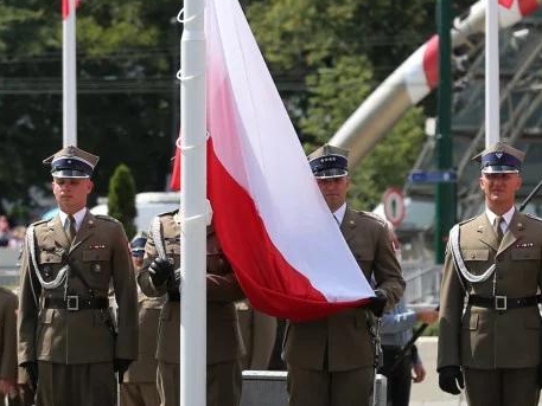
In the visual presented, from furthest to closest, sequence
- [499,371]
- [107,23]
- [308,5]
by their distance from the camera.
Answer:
[107,23]
[308,5]
[499,371]

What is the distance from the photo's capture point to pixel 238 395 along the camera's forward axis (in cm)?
1054

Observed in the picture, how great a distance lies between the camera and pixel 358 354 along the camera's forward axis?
1013cm

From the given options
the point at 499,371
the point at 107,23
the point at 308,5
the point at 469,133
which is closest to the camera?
the point at 499,371

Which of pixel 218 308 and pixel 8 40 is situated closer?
pixel 218 308

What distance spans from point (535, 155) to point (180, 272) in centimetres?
4467

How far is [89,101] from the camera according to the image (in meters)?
69.8

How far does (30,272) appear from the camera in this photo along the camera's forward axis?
10.7m

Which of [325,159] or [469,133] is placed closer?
[325,159]

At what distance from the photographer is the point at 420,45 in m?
59.4

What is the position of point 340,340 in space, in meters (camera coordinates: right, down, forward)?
(0.33, 0.65, 10.10)

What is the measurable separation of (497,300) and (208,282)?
1404 mm

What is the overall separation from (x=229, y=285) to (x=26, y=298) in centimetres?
104

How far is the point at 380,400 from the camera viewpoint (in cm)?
1075

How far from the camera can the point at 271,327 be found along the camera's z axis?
13.7 meters

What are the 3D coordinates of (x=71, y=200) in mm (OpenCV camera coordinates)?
(-980, -12, 10539)

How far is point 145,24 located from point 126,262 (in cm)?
6045

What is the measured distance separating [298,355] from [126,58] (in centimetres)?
5989

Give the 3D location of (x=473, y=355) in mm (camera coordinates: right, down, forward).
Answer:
(954, 720, 10031)

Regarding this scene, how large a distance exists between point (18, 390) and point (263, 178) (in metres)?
5.69

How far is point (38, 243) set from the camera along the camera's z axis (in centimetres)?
1063

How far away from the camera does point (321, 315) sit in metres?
10.0

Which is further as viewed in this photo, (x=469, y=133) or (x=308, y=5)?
(x=308, y=5)
